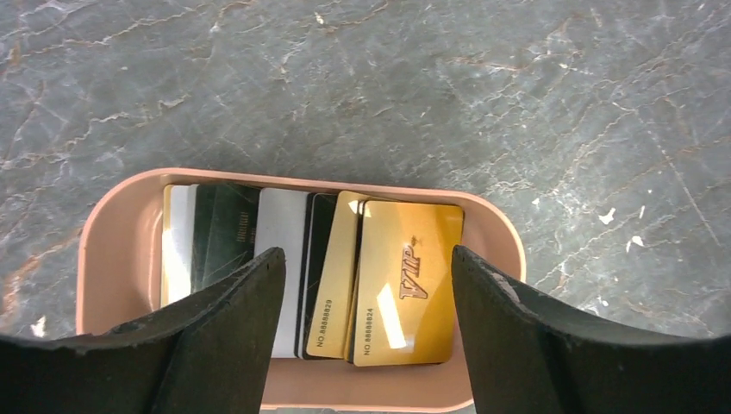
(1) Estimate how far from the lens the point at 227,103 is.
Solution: approximately 7.5 in
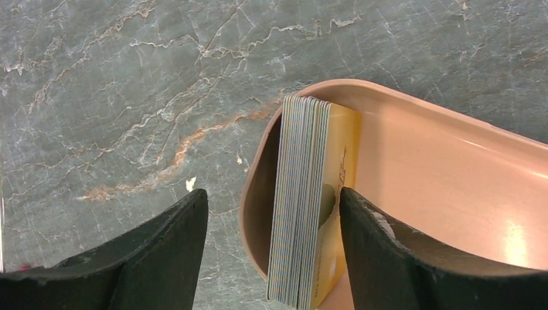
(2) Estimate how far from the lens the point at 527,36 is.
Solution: approximately 6.0 in
